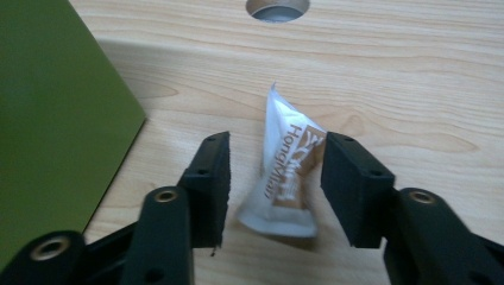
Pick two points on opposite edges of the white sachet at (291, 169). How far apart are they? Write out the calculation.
Actual size ~ 5.1 cm
Opposite edges: (274, 234), (305, 117)
Apparent size = sqrt((305 - 274)**2 + (234 - 117)**2) = 121 px
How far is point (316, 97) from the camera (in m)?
0.152
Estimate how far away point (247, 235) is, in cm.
11.3
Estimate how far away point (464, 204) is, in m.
0.114
